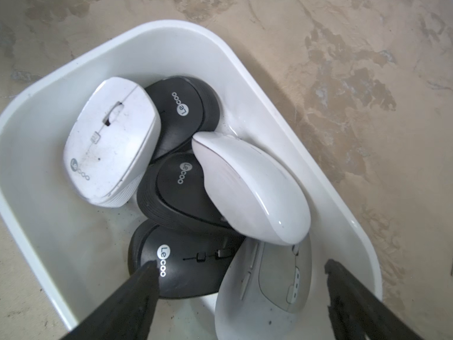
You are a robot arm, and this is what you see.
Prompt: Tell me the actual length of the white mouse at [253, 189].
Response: 9.9cm.

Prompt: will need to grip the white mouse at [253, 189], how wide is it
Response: 5.3cm.

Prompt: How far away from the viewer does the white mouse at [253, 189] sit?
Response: 12.4cm.

